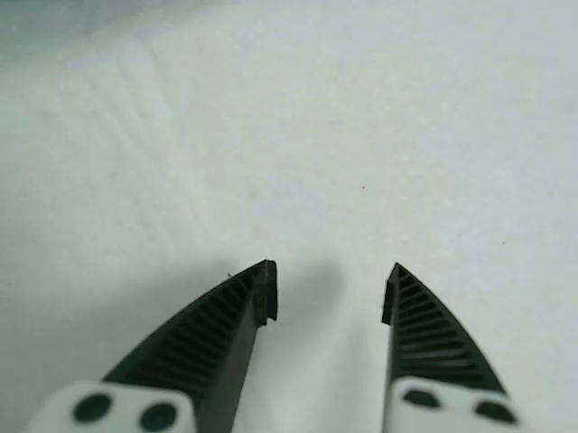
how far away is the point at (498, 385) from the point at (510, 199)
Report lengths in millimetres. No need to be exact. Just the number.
91
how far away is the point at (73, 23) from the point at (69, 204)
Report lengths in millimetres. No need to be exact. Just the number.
65
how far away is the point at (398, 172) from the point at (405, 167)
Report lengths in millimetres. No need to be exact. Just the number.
3
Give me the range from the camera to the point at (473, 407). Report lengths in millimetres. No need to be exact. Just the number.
73
